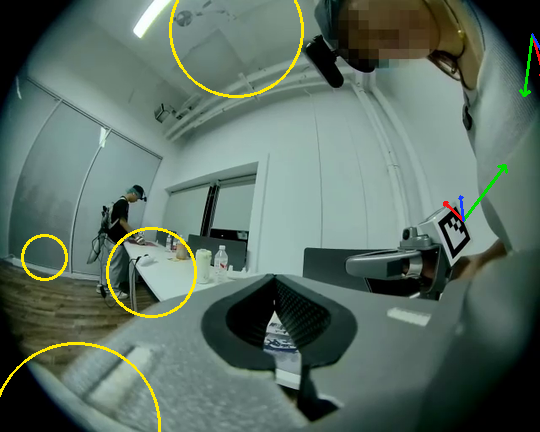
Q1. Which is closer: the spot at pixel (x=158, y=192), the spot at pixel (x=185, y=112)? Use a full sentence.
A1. Measured from the camera, the closer of the spot at pixel (x=158, y=192) and the spot at pixel (x=185, y=112) is the spot at pixel (x=185, y=112).

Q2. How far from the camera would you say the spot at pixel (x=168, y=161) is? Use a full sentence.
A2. Relative to the camera, the spot at pixel (x=168, y=161) sits at a depth of 2.04 m.

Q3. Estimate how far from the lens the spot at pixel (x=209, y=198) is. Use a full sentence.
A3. The camera is separated from the spot at pixel (x=209, y=198) by 1.59 m.

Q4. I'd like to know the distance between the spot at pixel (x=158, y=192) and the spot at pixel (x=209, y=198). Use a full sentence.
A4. Measured in 3D, the distance from the spot at pixel (x=158, y=192) to the spot at pixel (x=209, y=198) is 1.35 m.

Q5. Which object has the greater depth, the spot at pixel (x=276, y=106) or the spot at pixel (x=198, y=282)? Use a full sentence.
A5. Seen from the camera, of the spot at pixel (x=276, y=106) and the spot at pixel (x=198, y=282) the further one is the spot at pixel (x=276, y=106).

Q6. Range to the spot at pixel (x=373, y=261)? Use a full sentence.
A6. From where the picture was taken, the spot at pixel (x=373, y=261) is about 0.13 m away.

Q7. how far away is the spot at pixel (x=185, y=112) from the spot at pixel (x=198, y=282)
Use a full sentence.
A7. Taking depth into account, the spot at pixel (x=198, y=282) and the spot at pixel (x=185, y=112) are 2.65 m apart.

